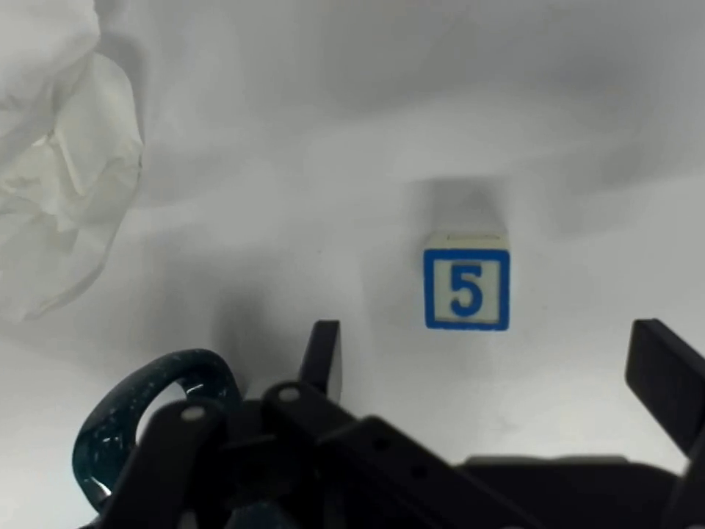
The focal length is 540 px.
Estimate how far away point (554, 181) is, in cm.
20.1
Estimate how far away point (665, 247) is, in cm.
19.9
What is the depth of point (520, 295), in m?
0.215
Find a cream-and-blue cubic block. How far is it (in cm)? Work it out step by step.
Pixel: (466, 258)
Endpoints: (424, 281), (509, 281)
Size in pixels = 509 − 424 = 85 px
True size ≈ 2.9 cm
Depth = focal length × true size / size in pixels = 540 × 2.9 / 85 = 18.4 cm
